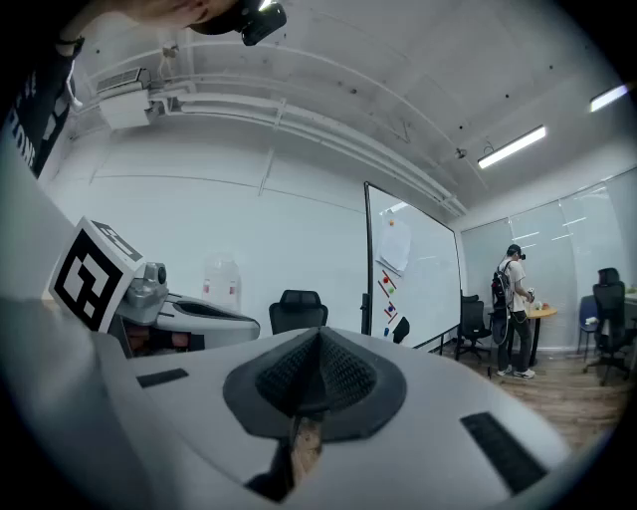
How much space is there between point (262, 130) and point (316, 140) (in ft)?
2.811

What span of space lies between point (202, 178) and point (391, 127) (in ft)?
8.552

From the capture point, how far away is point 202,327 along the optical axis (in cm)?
9.8

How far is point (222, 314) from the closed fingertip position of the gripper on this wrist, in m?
0.117

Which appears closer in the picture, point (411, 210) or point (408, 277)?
point (408, 277)

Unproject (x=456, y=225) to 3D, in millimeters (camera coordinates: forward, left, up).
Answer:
(2779, -3148, 653)

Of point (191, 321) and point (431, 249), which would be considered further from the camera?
point (431, 249)

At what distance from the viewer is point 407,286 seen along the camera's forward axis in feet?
2.422

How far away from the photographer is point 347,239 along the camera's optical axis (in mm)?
1779

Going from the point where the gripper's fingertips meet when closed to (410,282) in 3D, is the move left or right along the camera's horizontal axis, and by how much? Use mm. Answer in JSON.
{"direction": "right", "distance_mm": 501}

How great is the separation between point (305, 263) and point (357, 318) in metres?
0.857

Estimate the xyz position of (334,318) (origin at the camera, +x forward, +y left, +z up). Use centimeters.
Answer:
(149.9, -14.3, -67.8)

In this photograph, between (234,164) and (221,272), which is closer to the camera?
(221,272)

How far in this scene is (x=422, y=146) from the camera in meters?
2.115

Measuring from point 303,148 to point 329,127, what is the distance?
2.057 ft

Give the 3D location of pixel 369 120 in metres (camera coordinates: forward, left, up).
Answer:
(1.597, -0.661, 1.822)

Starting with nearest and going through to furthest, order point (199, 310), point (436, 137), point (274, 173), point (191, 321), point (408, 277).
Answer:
point (191, 321) < point (199, 310) < point (408, 277) < point (274, 173) < point (436, 137)

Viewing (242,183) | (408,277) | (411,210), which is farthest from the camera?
(242,183)

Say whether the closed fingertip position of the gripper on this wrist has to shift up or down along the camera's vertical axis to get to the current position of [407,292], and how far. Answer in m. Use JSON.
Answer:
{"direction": "down", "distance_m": 0.156}

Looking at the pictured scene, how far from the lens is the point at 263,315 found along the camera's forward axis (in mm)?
1264

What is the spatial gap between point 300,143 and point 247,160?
2.609 ft

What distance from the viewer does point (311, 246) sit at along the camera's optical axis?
1.585 metres

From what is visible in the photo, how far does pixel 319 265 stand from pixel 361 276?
0.541 m

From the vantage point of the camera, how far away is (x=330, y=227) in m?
1.727

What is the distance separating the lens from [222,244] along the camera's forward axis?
1.259m

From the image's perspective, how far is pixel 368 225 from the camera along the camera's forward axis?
0.697 m

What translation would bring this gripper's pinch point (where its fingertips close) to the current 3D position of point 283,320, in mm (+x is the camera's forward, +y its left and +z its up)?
(1148, 332, -541)
